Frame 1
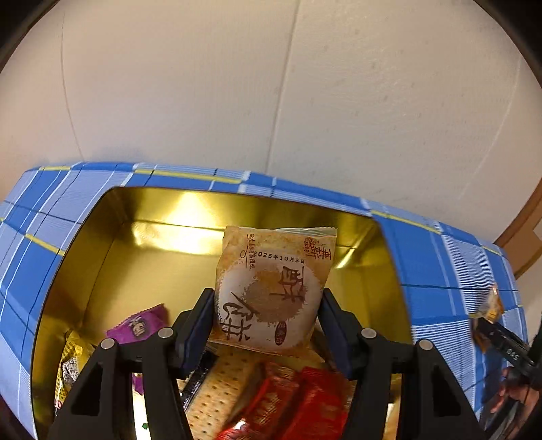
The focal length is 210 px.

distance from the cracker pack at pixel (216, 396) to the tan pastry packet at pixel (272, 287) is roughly eight centimetres
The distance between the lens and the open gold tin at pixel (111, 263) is sixteen centimetres.
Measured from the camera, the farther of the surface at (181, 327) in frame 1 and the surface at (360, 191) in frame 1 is the surface at (360, 191) in frame 1.
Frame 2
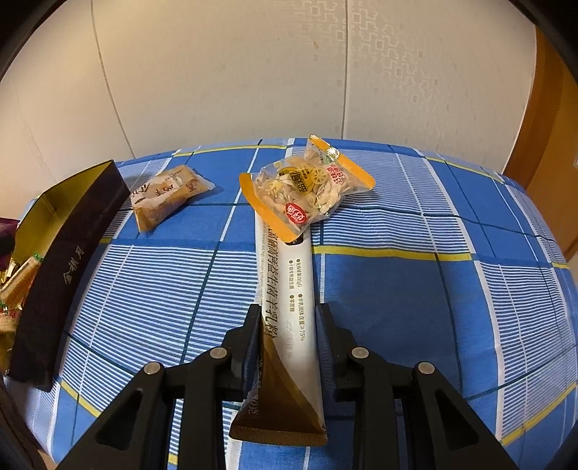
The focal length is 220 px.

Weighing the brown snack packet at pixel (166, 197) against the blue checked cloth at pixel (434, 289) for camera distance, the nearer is the blue checked cloth.
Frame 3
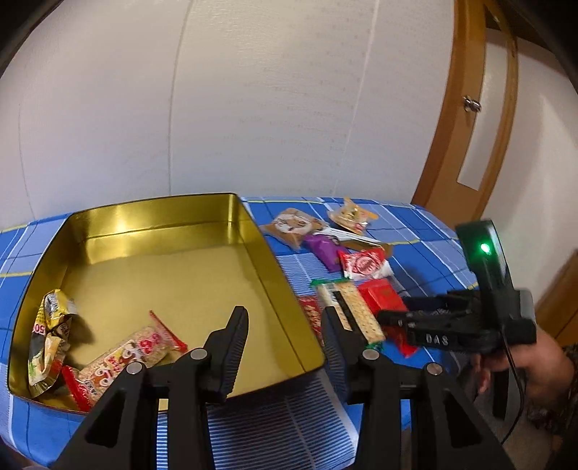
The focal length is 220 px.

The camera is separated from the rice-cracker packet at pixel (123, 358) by twelve centimetres.
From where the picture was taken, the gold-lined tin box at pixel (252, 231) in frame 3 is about twenty-six centimetres away.
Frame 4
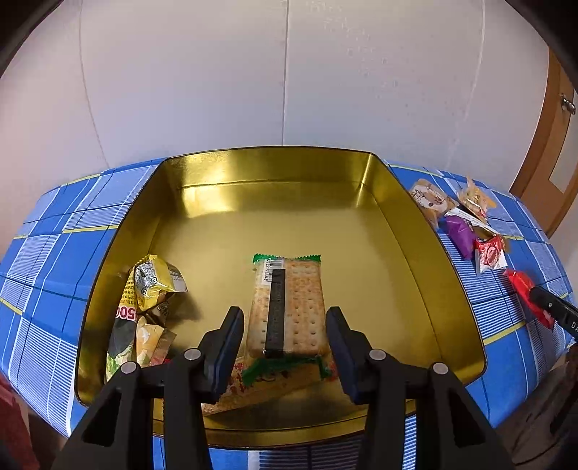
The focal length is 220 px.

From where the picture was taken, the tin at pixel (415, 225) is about nineteen centimetres away.
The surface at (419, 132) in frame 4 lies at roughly thirty-four centimetres from the camera.
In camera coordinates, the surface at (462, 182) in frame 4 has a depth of thirty-four centimetres.
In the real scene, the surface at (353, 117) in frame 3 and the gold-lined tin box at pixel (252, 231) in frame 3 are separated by forty centimetres, point to point.
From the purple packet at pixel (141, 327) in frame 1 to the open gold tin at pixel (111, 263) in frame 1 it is nine centimetres.
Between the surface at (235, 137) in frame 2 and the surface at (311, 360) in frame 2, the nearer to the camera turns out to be the surface at (311, 360) in frame 2.
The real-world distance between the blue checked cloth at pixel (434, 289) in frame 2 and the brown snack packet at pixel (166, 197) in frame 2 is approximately twenty-three centimetres.
